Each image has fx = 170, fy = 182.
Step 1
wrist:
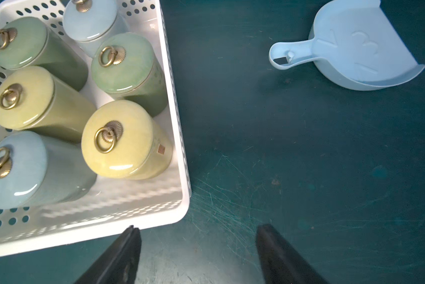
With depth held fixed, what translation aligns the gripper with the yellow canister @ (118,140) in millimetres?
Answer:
81 millimeters left and 12 millimeters up, then it's aligned.
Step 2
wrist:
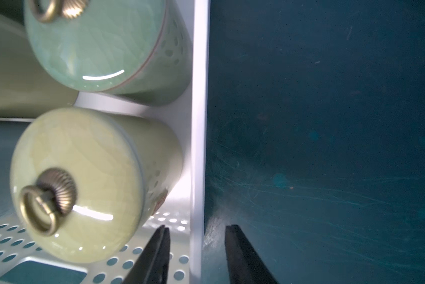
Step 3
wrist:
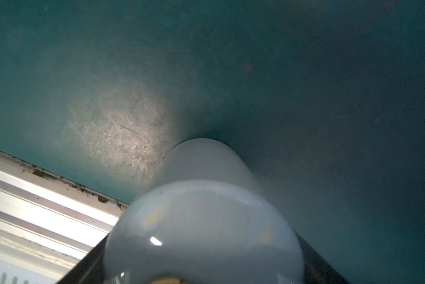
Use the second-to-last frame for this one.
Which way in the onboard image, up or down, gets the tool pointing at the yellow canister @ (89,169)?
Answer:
The answer is up.
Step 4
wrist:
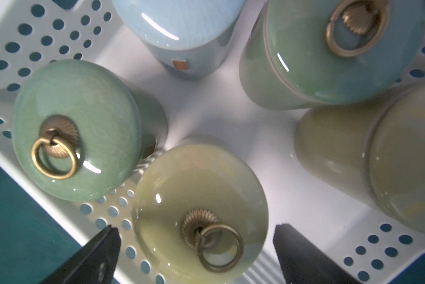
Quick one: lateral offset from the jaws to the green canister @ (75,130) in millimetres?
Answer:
My estimate is 62 millimeters left.
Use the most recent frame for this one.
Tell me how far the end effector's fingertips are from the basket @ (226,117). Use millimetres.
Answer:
It's 117 millimeters.
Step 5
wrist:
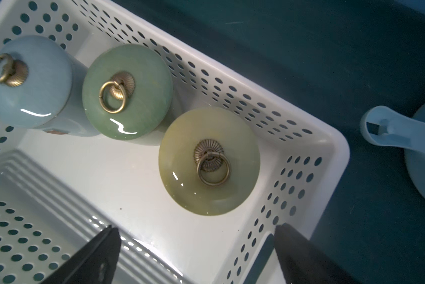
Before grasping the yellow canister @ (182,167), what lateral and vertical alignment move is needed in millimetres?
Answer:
Adjust 9 millimeters left and 16 millimeters up.
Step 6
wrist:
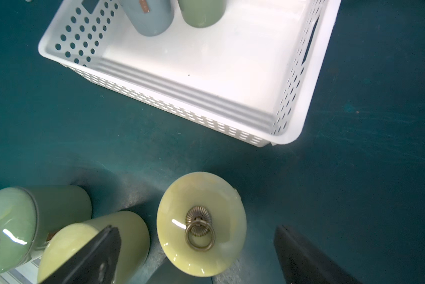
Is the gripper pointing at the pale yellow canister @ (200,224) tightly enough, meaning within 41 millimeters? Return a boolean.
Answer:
true
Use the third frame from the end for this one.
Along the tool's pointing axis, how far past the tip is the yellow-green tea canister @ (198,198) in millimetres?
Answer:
6 millimeters in the pointing direction.
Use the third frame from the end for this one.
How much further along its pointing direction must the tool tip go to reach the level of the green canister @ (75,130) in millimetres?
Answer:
19 millimeters.
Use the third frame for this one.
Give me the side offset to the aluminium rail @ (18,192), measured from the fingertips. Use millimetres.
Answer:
About 159 millimeters left, I think.
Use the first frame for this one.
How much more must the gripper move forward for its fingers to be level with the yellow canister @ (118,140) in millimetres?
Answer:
Roughly 96 millimeters ahead of the tips.
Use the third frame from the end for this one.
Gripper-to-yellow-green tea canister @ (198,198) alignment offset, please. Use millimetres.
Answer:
Move the gripper 2 millimeters right and 23 millimeters up.
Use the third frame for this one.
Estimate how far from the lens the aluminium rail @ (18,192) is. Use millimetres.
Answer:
Close to 152 millimeters.
